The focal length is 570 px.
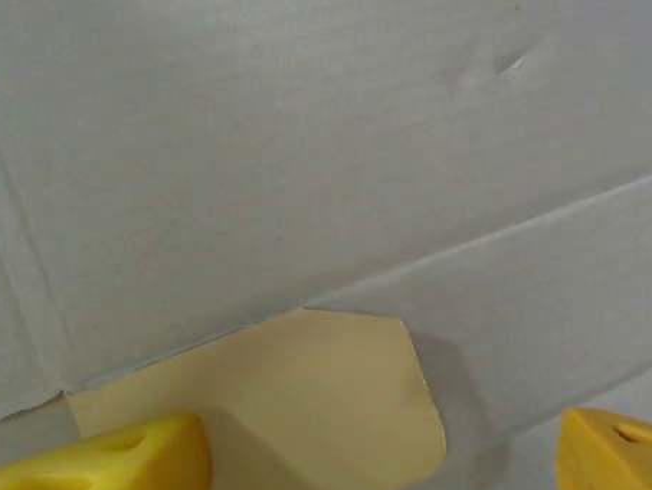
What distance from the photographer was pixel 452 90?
0.364 ft

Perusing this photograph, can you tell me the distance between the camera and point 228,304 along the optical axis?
10.2cm

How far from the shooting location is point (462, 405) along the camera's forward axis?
0.11 meters

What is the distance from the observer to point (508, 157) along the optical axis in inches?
4.45

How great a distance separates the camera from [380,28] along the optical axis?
0.11 meters

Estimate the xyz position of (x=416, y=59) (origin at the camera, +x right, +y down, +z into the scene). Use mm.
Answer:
(18, -37, 110)

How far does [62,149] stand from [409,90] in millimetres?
63

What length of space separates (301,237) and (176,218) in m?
0.02

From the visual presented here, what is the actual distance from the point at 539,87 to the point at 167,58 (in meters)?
0.07

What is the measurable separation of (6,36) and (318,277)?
6.6 centimetres

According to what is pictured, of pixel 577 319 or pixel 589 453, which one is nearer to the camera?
pixel 589 453

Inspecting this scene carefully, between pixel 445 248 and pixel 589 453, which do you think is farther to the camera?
pixel 445 248

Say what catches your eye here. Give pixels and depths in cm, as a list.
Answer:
- white panel (347, 100): 10.7 cm

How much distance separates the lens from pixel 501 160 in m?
0.11

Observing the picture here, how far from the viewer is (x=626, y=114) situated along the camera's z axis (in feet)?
0.39

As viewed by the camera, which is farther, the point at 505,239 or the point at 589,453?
the point at 505,239

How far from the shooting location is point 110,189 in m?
0.10

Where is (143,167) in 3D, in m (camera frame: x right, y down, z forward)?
(-0.031, -0.013, 0.099)
